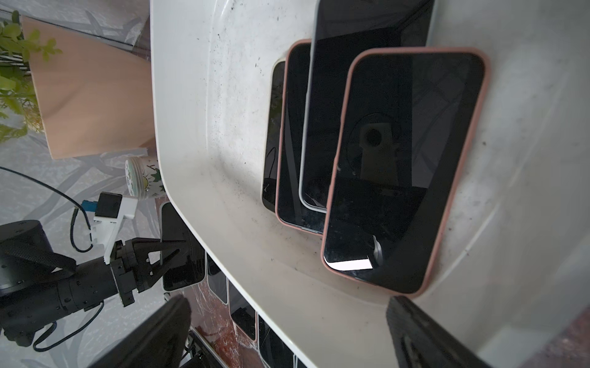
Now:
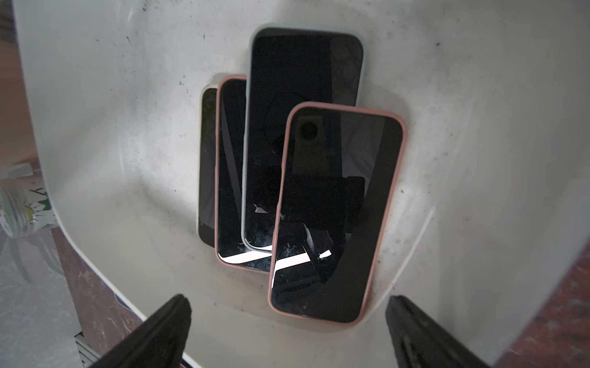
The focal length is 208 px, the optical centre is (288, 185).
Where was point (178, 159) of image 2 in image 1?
[249, 134]
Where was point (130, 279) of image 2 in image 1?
[207, 229]
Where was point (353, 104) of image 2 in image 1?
[423, 45]
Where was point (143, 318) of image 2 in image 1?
[214, 259]
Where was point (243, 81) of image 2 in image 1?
[308, 44]
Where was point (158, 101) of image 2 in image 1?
[237, 84]
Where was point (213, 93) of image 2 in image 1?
[282, 66]
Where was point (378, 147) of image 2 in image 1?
[452, 87]
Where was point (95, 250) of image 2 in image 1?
[184, 205]
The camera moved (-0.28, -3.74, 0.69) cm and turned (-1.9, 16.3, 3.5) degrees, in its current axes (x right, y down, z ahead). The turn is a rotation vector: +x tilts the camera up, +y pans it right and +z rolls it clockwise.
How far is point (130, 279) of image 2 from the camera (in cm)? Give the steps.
Same point in image 1: (207, 229)
Lens distortion: small, but non-square pixels can throw off triangulation
Depth ≈ 20.3 cm
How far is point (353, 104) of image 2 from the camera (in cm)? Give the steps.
Same point in image 1: (423, 45)
Lens distortion: small, but non-square pixels can throw off triangulation
Depth ≈ 12.8 cm
